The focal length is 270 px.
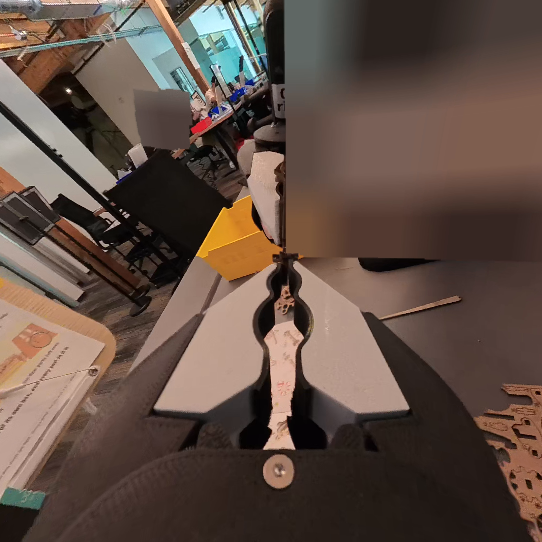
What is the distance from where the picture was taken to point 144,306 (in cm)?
259.5

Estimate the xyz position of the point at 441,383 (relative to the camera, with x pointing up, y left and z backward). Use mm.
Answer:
(-30, -45, -66)

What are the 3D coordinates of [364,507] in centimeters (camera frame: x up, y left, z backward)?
(-4.1, -1.6, -4.2)

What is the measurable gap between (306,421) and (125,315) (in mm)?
2904

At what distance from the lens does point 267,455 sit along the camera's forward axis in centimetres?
5.0

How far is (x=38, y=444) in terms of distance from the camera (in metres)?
0.328

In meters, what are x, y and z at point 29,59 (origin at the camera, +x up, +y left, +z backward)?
(3.909, 4.466, -5.503)

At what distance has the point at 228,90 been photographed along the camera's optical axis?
3294 millimetres

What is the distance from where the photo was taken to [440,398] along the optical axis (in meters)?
0.062

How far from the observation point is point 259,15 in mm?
5150

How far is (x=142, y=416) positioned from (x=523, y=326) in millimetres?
367

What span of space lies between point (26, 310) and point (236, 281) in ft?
1.199

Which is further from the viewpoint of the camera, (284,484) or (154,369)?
(154,369)

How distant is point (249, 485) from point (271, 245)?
51.4cm

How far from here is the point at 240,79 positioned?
5153 mm

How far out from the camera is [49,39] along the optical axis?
5.014 m

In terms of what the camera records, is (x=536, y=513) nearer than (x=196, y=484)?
No

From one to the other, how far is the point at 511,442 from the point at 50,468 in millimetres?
2437

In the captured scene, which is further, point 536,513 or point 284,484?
point 536,513

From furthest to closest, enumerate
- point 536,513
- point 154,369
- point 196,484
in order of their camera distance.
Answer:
1. point 536,513
2. point 154,369
3. point 196,484

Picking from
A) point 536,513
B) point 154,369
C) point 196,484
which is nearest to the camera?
point 196,484

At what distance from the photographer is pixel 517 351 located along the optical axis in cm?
25.4

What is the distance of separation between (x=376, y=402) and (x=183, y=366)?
0.174ft
